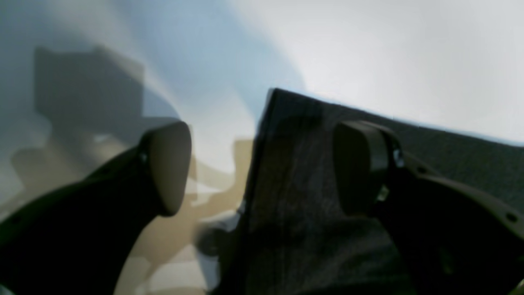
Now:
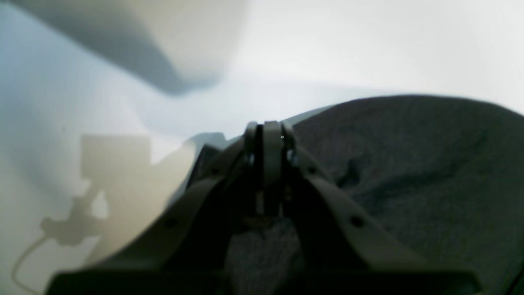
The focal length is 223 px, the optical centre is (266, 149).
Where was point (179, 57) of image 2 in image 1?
out of view
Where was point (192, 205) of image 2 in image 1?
on the gripper
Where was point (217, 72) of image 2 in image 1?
out of view
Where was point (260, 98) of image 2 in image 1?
out of view
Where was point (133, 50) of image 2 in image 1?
out of view
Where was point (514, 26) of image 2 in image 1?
out of view
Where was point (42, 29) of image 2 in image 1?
out of view
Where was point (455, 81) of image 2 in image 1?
out of view
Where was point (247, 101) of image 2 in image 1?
out of view
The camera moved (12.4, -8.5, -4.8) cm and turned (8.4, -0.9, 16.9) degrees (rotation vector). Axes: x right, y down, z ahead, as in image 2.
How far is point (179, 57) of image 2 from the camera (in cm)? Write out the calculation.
Same point in image 1: out of view, so can't triangulate
Depth ~ 16.8 cm
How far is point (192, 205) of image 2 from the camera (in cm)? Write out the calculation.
Same point in image 1: it moves with the camera, so can't triangulate
Depth ~ 6.9 cm
